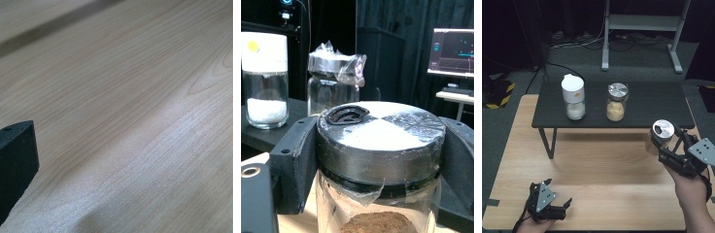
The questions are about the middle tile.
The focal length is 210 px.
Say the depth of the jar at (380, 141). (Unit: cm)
Approx. 7.2cm.
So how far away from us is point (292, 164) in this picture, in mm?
Approx. 67mm.
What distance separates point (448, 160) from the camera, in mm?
Approx. 86mm.
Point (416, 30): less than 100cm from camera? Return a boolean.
False
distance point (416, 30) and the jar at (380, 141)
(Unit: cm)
Approx. 217.6cm.
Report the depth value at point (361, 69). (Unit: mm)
Approx. 234mm.
